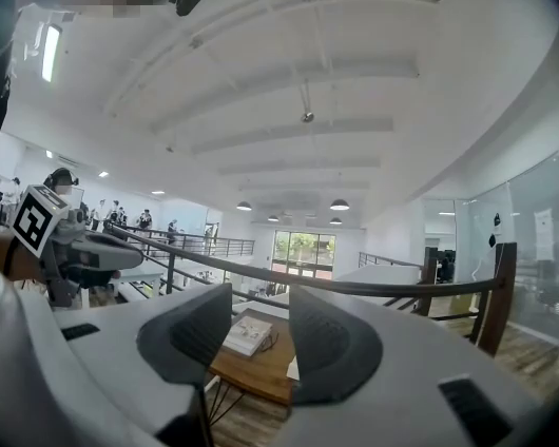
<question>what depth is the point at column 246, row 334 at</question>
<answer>0.72m</answer>
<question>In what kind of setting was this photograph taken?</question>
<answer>A bright indoor space with white walls</answer>
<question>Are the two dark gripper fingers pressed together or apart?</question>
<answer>They are apart</answer>
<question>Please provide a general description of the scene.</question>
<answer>The wide-angle view shows a bright, white-walled interior with pendant lamps, dark railings and a large window at the far end. Two dark gripper fingers occupy the foreground, with a brown wooden surface holding a pale, flat item visible between them. On the left there is a black-and-white square marker, and several people are visible in the background.</answer>
